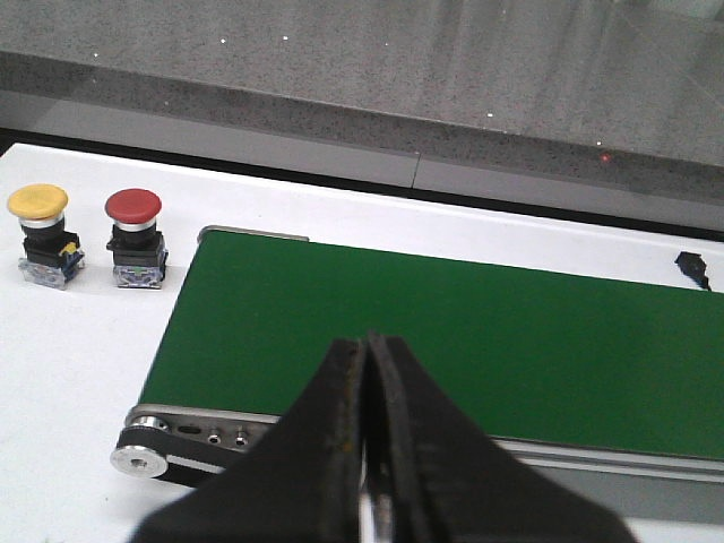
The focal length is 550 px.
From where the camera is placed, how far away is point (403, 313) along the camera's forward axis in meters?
0.373

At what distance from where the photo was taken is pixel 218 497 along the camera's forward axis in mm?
61

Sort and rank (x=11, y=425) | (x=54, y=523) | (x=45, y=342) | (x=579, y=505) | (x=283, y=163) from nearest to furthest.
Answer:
(x=579, y=505) < (x=54, y=523) < (x=11, y=425) < (x=45, y=342) < (x=283, y=163)

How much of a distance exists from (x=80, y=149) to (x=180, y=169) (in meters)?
0.108

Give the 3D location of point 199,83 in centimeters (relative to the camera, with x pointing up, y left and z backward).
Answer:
(15.5, 15.6, -53.1)

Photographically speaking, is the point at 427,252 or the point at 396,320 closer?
the point at 396,320

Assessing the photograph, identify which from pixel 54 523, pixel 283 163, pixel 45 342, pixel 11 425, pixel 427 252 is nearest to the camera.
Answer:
pixel 54 523

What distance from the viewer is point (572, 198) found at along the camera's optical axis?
601 millimetres

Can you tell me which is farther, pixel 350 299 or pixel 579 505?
pixel 350 299

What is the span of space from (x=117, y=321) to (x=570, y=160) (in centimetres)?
44.8

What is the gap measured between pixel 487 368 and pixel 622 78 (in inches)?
21.18

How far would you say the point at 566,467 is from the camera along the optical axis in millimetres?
325

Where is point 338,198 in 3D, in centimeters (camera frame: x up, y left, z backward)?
(5.1, 2.6, -58.5)

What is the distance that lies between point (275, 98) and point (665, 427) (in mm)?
418

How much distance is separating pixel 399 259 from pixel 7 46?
1.410ft

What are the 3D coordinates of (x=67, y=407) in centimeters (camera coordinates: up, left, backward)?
(-10.4, 19.0, -36.0)

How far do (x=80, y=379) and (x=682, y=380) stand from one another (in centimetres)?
39.8

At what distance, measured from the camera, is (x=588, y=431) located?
0.322m

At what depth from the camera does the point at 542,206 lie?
0.611 meters

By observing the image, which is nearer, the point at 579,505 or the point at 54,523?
the point at 579,505

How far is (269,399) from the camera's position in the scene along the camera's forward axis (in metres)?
0.306

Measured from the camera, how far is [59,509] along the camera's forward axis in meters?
0.312

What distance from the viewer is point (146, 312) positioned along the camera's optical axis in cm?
43.1
